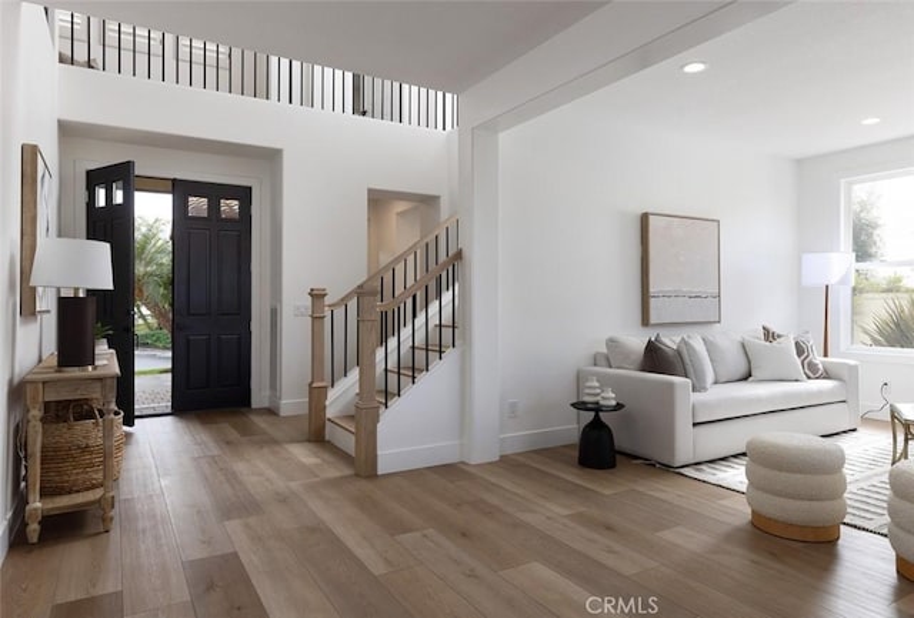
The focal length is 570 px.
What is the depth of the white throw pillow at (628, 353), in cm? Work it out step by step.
Edges: (605, 347), (645, 347)
Actual size ≈ 32.3 cm
Apparent size = 645 − 605 = 40 px
Depth = focal length × actual size / apparent size = 570 × 32.3 / 40 = 460.3 cm
